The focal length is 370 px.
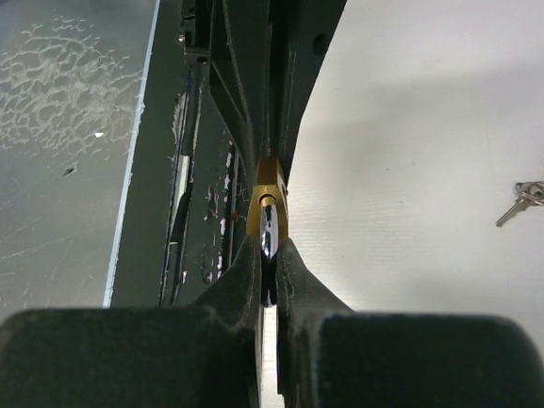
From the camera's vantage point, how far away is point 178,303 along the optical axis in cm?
34.9

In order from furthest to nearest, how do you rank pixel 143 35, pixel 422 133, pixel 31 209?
pixel 143 35 → pixel 31 209 → pixel 422 133

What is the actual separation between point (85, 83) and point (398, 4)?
1.299 feet

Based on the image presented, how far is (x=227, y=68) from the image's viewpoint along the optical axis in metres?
0.195

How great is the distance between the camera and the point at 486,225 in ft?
0.940

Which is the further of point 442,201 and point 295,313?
point 442,201

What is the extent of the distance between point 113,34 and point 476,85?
45.2 centimetres

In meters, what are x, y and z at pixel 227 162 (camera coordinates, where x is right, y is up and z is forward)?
(-0.045, 0.043, 0.380)

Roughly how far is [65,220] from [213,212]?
0.190 meters

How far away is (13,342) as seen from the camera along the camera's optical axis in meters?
0.033

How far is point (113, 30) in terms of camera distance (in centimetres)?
50.0

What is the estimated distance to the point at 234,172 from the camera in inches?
15.10

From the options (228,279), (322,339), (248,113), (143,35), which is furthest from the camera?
(143,35)

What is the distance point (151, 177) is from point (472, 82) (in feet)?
1.078

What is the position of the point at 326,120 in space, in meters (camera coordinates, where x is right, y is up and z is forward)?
(0.053, 0.082, 0.358)

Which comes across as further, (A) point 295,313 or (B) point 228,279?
(B) point 228,279

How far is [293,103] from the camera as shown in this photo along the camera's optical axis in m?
0.175

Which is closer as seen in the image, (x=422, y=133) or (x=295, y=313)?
(x=295, y=313)

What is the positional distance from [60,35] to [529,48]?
0.591 metres

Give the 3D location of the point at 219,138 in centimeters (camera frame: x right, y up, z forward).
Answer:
(-5.6, 7.0, 39.2)

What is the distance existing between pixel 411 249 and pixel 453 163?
0.081 metres

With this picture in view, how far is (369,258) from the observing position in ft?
1.009

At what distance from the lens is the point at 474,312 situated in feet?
0.893
